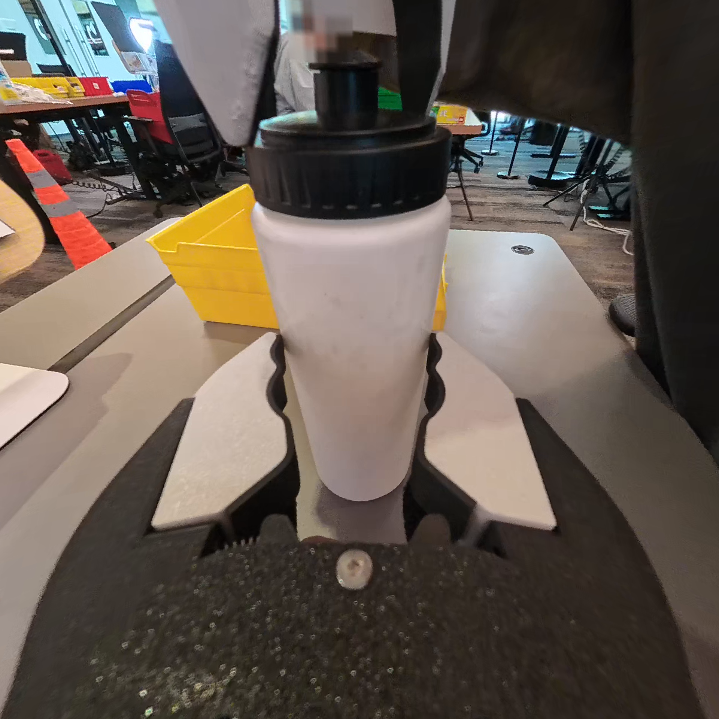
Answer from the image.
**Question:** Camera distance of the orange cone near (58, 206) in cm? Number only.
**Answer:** 136.2

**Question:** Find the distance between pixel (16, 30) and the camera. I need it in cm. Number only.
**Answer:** 395.4

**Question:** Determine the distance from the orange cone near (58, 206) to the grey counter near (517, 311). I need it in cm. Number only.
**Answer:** 194.7

